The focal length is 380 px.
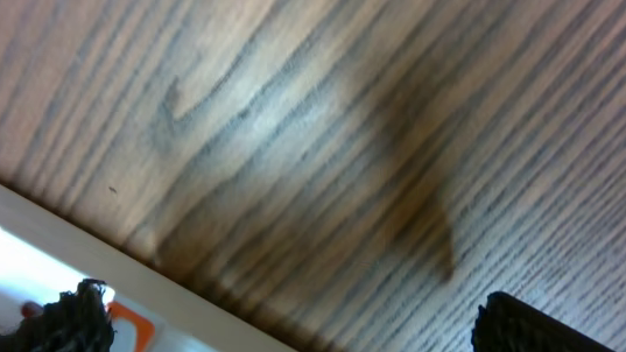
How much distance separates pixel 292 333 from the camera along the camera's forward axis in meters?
0.122

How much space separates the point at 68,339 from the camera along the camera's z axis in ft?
0.248

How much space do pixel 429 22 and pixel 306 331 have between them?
0.099 meters

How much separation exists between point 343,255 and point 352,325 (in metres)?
0.024

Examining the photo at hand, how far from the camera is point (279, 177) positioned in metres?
0.112

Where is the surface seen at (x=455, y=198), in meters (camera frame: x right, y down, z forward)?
(0.040, 0.006, 0.109)

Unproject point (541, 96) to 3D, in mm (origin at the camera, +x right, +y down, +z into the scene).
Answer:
(61, -21, 102)

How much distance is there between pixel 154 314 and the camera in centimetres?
10.4

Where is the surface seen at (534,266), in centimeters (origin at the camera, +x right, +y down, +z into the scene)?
(6.4, 2.6, 11.1)

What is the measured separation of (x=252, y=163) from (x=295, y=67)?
31 millimetres

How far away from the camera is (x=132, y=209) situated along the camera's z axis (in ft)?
0.388

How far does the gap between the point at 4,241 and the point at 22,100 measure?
4.4cm

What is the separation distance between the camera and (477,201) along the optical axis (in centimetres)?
10.9

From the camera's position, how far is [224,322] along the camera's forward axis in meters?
0.115

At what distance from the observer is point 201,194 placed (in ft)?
0.378

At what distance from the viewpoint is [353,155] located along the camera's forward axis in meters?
0.109

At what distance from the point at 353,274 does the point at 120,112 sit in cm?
8.6

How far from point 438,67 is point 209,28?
0.212 feet
